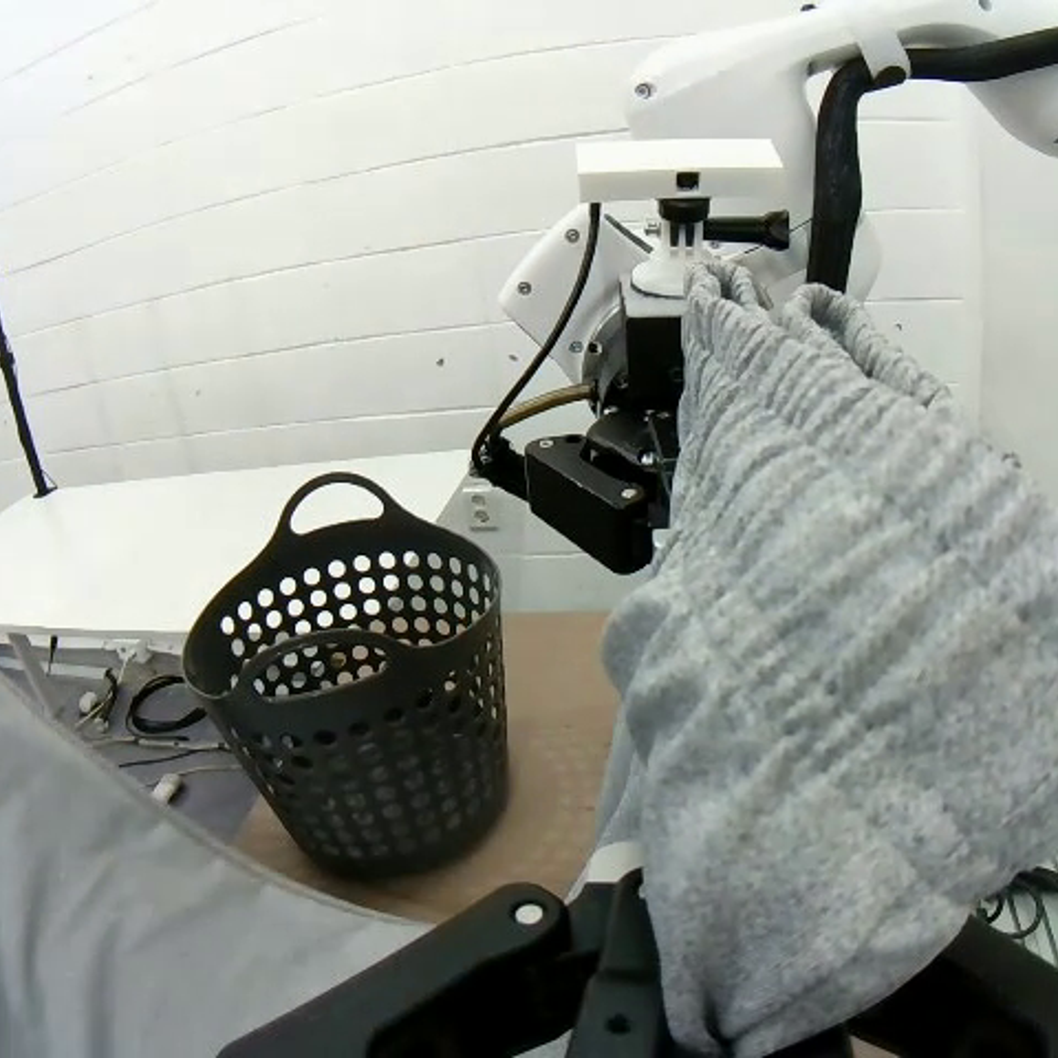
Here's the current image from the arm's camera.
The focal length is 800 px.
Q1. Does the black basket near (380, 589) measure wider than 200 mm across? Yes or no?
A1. Yes.

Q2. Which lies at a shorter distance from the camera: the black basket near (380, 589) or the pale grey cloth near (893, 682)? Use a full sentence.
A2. Between the black basket near (380, 589) and the pale grey cloth near (893, 682), the one more in the foreground is the pale grey cloth.

